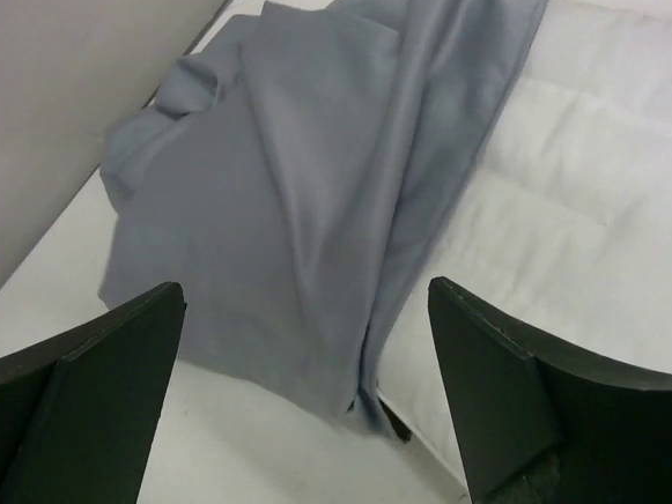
<question>From which side should air be blown at the pillow at (x=596, y=179) to move it away from the photo's middle, left or right?</question>
<answer>left</answer>
<question>Which thirds line would the pillow at (x=596, y=179) have to cross the centre of the frame to reach: right or left?</question>
<answer>left</answer>
